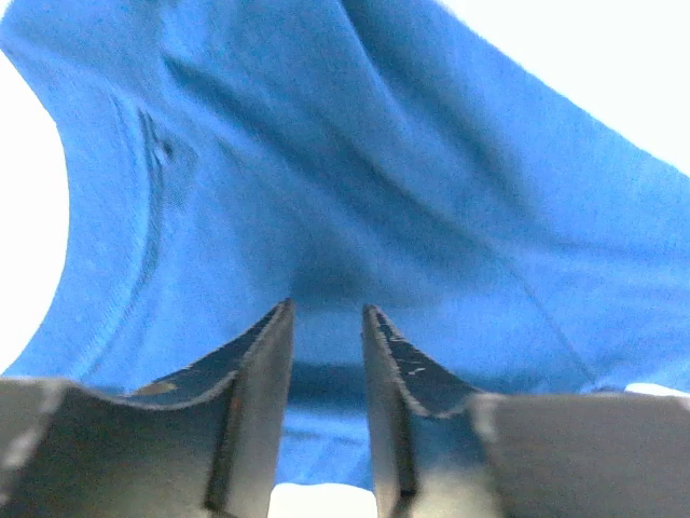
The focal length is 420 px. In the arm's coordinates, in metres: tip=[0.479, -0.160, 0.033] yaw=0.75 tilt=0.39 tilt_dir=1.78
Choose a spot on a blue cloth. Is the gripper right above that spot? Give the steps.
Blue cloth: at (336, 157)
Going straight down, the gripper lands at: (322, 296)
Error right in the image: about 0.005 m
Error up in the image: about 0.053 m
Image right, in the arm's axes = (cos(yaw), sin(yaw)) = (cos(0.75), sin(0.75)) = (0.732, 0.682)
Image up, in the arm's axes = (-sin(yaw), cos(yaw)) = (-0.682, 0.732)
Move = error right * image right + error up * image up = 0.005 * (0.732, 0.682) + 0.053 * (-0.682, 0.732) = (-0.032, 0.042) m
Target = tip + move = (0.479, -0.160) + (-0.032, 0.042) = (0.447, -0.118) m
Length of the move = sqrt((-0.032)^2 + 0.042^2) = 0.053 m
Lined up (within 0.02 m)? 0.053 >= 0.02, so no
